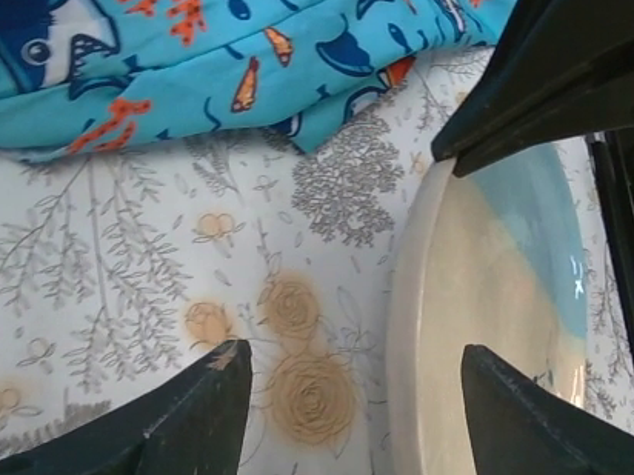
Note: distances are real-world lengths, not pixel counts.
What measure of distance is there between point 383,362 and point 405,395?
0.11 metres

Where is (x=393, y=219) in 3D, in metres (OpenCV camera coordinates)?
(0.041, -0.010, 0.321)

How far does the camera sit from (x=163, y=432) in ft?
0.29

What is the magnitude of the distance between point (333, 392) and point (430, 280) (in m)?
0.09

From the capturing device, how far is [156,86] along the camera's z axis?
0.803 ft

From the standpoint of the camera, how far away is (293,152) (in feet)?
1.00

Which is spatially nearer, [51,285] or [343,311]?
[51,285]

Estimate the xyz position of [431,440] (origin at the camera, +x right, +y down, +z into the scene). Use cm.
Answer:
(3.8, 6.8, 19.5)

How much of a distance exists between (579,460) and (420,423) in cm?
10.5

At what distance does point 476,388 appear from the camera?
126 mm

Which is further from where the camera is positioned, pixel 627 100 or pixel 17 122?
pixel 17 122

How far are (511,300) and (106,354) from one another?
0.17 meters

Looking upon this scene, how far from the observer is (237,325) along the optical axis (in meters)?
0.26

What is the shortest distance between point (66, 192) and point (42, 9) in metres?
0.07

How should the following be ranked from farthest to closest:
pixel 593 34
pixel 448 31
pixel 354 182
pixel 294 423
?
1. pixel 448 31
2. pixel 354 182
3. pixel 294 423
4. pixel 593 34

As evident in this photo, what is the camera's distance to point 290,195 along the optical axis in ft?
0.97

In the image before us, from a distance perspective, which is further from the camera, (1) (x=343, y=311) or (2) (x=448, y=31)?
(2) (x=448, y=31)

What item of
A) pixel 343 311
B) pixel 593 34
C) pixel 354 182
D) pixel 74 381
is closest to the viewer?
pixel 593 34

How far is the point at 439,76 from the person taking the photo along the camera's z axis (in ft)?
1.23

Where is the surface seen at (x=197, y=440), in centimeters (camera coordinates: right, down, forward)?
(-2.0, 3.5, 10.2)

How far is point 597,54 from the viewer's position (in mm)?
138

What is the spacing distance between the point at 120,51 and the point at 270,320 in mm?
123

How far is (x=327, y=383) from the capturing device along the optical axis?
0.890 ft
